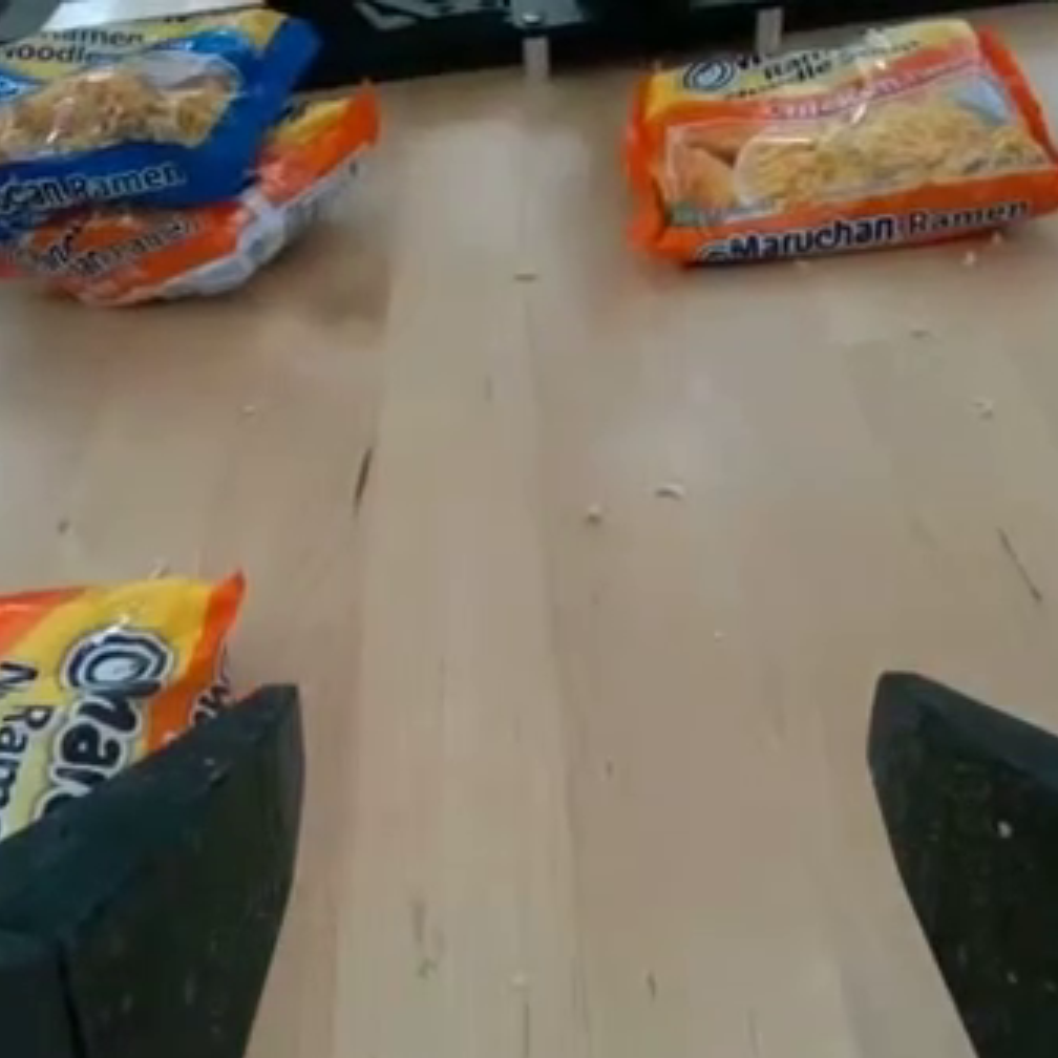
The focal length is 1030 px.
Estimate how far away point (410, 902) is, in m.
0.205
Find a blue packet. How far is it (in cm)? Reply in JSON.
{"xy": [121, 111], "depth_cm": 32.7}
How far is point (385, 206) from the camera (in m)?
0.405
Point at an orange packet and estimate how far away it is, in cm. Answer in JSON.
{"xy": [121, 253], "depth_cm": 34.7}
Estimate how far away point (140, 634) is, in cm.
21.8
